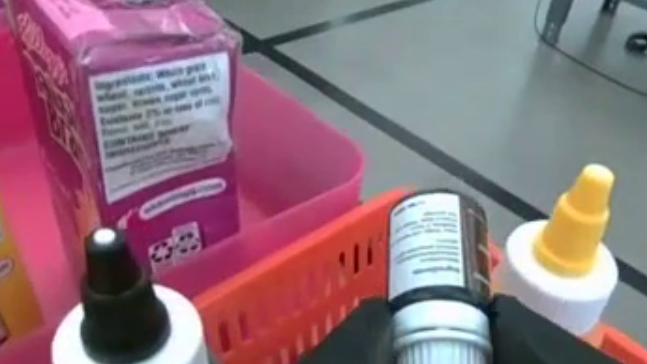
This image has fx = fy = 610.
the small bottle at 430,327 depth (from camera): 9.4 cm
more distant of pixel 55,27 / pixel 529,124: Pixel 529,124
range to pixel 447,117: 198.7 cm
